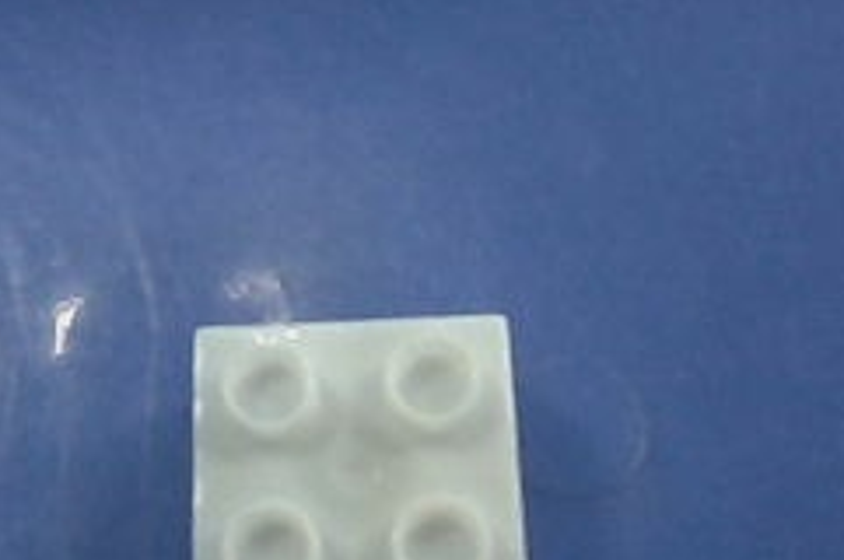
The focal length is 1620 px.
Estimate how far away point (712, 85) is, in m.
0.193
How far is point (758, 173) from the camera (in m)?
0.188
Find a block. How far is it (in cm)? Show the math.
Location: (358, 509)
Opposite edges: (195, 488), (517, 482)
Size in the image = √((517 - 195)² + (488 - 482)²) = 322 px
Physical size ≈ 3.1 cm
Distance = focal length × physical size / size in the image = 1620 × 3.1 / 322 = 15.6 cm
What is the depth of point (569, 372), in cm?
18.1
